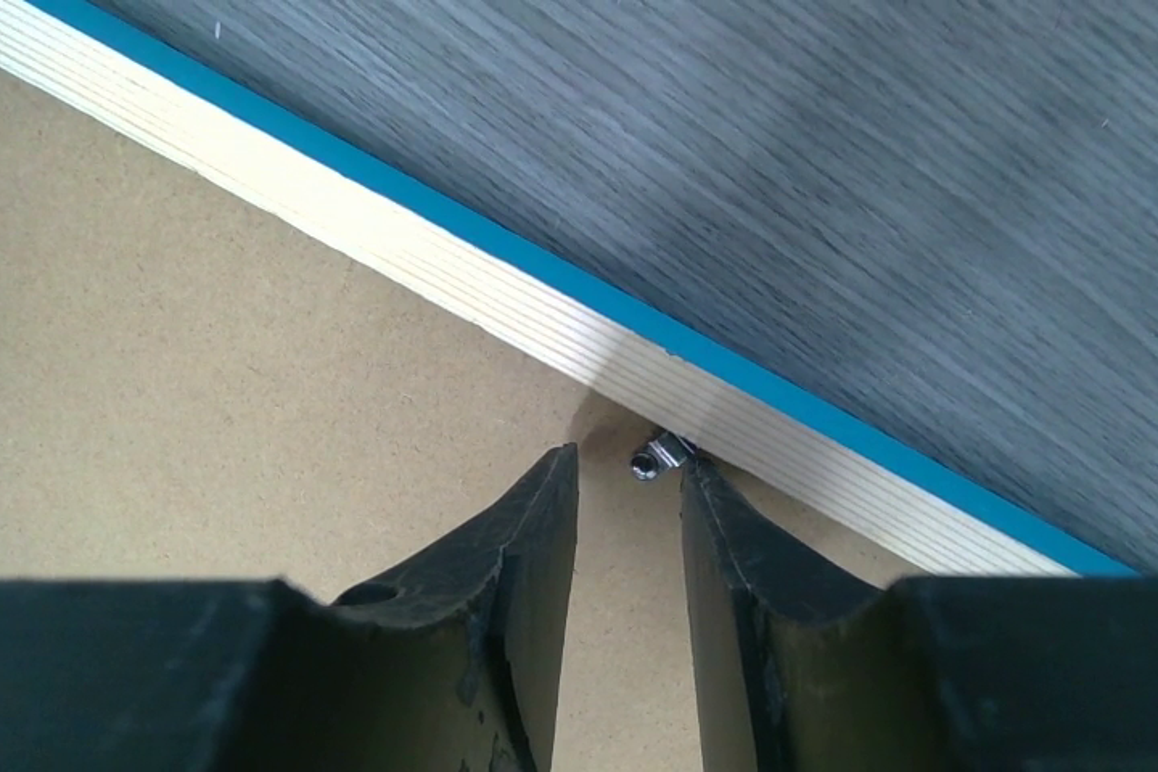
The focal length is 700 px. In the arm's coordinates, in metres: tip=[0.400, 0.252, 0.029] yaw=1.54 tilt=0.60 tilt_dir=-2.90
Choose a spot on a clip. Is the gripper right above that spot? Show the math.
Clip: at (655, 457)
Spot straight below the gripper: (630, 452)
Error right in the picture ~ 0.006 m
Error up in the picture ~ 0.000 m
Picture right, in the arm's axes = (cos(yaw), sin(yaw)) = (cos(1.54), sin(1.54)) = (0.031, 1.000)
Picture up, in the arm's axes = (-sin(yaw), cos(yaw)) = (-1.000, 0.031)
Move = error right * picture right + error up * picture up = 0.006 * (0.031, 1.000) + 0.000 * (-1.000, 0.031) = (0.000, 0.006) m
Target = tip + move = (0.400, 0.252) + (0.000, 0.006) = (0.400, 0.258) m
Length of the move = sqrt(0.000**2 + 0.006**2) = 0.006 m
Lined up (within 0.02 m)? 0.006 < 0.02, so yes
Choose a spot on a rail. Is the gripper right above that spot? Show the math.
Rail: at (433, 243)
Spot straight below the gripper: (630, 452)
Error right in the picture ~ -0.035 m
Error up in the picture ~ 0.047 m
Picture right, in the arm's axes = (cos(yaw), sin(yaw)) = (cos(1.54), sin(1.54)) = (0.031, 1.000)
Picture up, in the arm's axes = (-sin(yaw), cos(yaw)) = (-1.000, 0.031)
Move = error right * picture right + error up * picture up = -0.035 * (0.031, 1.000) + 0.047 * (-1.000, 0.031) = (-0.048, -0.034) m
Target = tip + move = (0.400, 0.252) + (-0.048, -0.034) = (0.352, 0.218) m
Length of the move = sqrt((-0.048)**2 + (-0.034)**2) = 0.059 m
Lined up (within 0.02 m)? 0.059 >= 0.02, so no
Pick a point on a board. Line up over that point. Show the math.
Board: at (195, 370)
Spot straight below the gripper: (630, 452)
Error right in the picture ~ -0.112 m
Error up in the picture ~ 0.012 m
Picture right, in the arm's axes = (cos(yaw), sin(yaw)) = (cos(1.54), sin(1.54)) = (0.031, 1.000)
Picture up, in the arm's axes = (-sin(yaw), cos(yaw)) = (-1.000, 0.031)
Move = error right * picture right + error up * picture up = -0.112 * (0.031, 1.000) + 0.012 * (-1.000, 0.031) = (-0.015, -0.112) m
Target = tip + move = (0.400, 0.252) + (-0.015, -0.112) = (0.385, 0.140) m
Length of the move = sqrt((-0.015)**2 + (-0.112)**2) = 0.113 m
Already lined up (within 0.02 m)? 0.113 >= 0.02, so no
